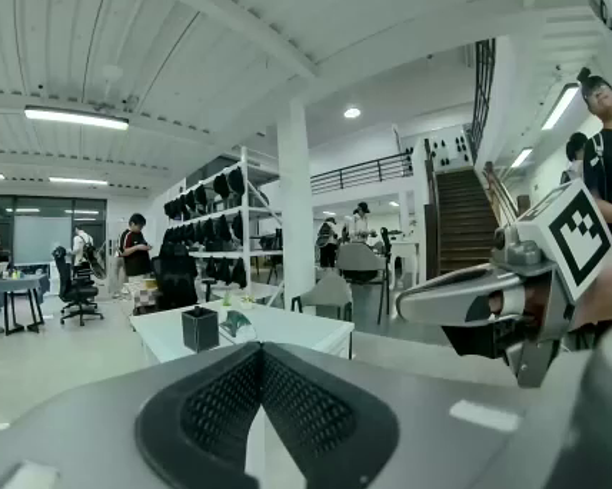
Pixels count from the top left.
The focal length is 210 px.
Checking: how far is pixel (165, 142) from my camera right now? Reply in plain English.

From the viewpoint of this photo, pixel (165, 142) is 273.8 cm away.

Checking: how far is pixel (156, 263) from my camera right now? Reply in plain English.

From the viewpoint of this photo, pixel (156, 263) is 193.1 cm away.

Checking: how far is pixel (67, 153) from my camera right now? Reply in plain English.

From the viewpoint of this photo, pixel (67, 153) is 207.4 cm away.

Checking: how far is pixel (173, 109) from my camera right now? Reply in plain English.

From the viewpoint of this photo, pixel (173, 109) is 207.5 cm away.

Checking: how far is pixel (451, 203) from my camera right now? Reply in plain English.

From the viewpoint of this photo, pixel (451, 203) is 589.7 cm away.

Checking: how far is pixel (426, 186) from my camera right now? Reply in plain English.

From the viewpoint of this photo, pixel (426, 186) is 356.3 cm away.

